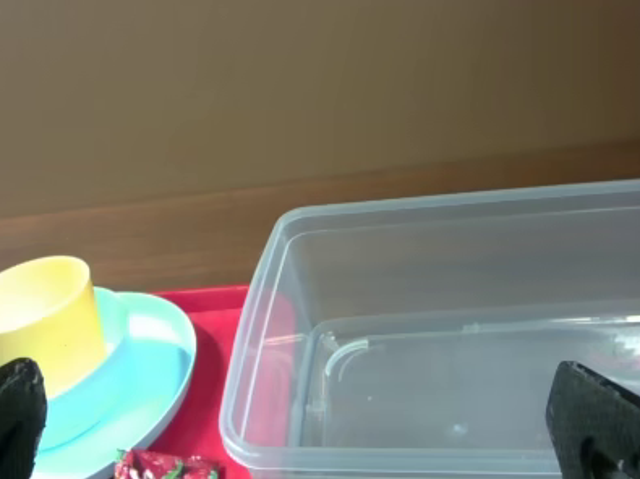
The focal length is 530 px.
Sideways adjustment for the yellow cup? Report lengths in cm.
The left/right displacement of the yellow cup relative to the tool tip is 16.2 centimeters left.
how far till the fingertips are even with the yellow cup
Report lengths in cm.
The approach depth from the fingertips to the yellow cup is about 18.1 centimeters.
